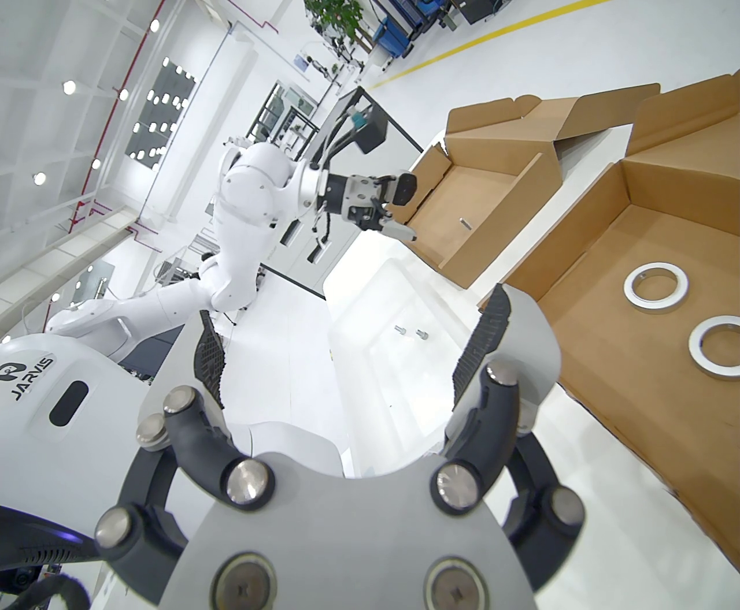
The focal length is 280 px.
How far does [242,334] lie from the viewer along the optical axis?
4.364m

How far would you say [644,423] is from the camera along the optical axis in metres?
0.211

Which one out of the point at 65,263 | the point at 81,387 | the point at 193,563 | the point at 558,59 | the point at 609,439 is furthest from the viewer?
the point at 65,263

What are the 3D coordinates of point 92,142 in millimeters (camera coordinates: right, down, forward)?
(-4282, -2519, 4255)

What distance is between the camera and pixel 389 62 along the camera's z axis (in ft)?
14.897

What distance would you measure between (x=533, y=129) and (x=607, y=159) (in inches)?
5.17

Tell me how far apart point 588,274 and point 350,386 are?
0.355 meters

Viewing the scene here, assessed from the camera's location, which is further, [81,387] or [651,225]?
[81,387]

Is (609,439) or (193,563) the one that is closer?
(193,563)

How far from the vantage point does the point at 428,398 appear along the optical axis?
40.6 cm

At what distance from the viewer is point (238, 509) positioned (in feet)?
0.175

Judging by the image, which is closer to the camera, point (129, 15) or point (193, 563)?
point (193, 563)

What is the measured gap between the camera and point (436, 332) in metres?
0.450

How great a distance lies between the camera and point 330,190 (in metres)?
0.394

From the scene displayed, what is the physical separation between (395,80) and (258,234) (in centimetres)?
521.1

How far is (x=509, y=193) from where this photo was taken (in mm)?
378

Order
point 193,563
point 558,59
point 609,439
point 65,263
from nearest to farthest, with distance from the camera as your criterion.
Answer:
1. point 193,563
2. point 609,439
3. point 558,59
4. point 65,263

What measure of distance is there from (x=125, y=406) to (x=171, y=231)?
631.8cm

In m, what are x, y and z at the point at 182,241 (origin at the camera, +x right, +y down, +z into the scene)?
(-3.514, -1.116, 5.603)

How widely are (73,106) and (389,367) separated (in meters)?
5.741

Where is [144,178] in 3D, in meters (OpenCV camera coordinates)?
(-3.941, -2.213, 5.061)

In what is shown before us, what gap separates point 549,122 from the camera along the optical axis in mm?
437

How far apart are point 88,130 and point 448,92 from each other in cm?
532.1
